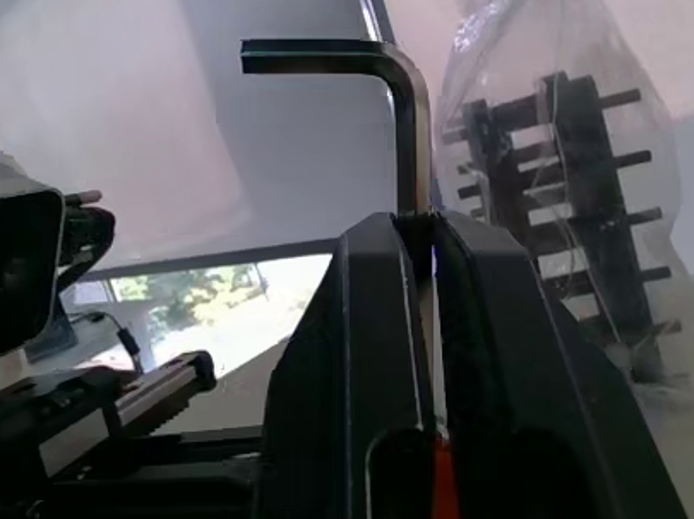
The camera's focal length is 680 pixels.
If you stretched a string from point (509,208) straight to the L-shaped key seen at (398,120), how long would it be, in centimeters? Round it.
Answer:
37 centimeters or so.
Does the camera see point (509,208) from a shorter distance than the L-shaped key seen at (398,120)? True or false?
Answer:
false
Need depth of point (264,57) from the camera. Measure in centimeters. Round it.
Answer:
Estimated at 11 centimeters.
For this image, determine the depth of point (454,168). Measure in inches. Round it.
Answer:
Estimated at 20 inches.
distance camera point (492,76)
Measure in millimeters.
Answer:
About 452 millimeters.
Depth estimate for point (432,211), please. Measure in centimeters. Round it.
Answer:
I'd say 10 centimeters.
